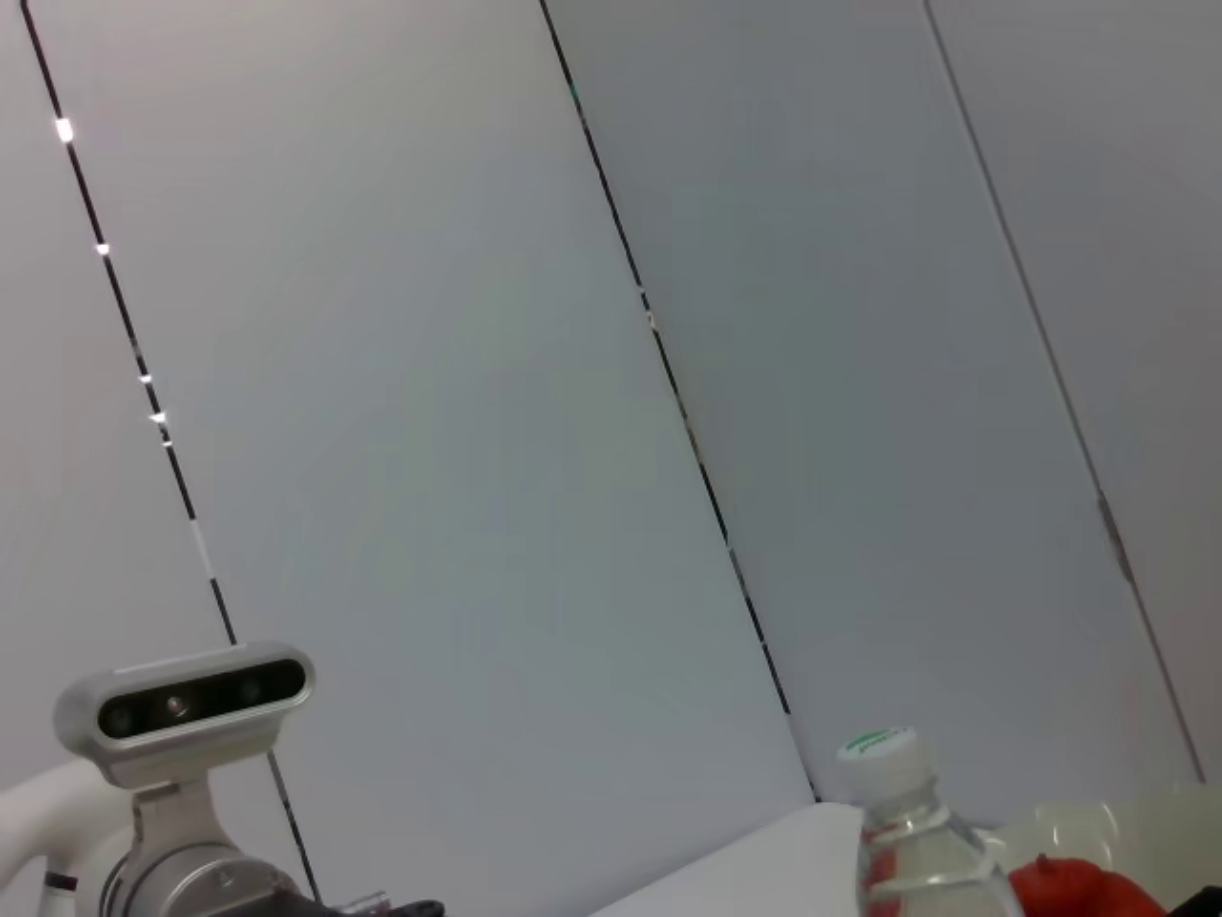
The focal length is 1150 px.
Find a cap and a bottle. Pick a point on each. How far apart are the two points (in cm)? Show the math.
Cap: at (884, 765), depth ≈ 41.9 cm
Bottle: at (923, 864), depth ≈ 41.4 cm
Difference across the image ≈ 3.6 cm
Depth difference = 41.9 - 41.4 = 0.5 cm
Distance = √(difference across the image² + depth difference²) = √(3.6² + 0.5²) = 3.6 cm
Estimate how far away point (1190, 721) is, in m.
0.629
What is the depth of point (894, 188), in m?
0.704
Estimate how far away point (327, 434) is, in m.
0.902
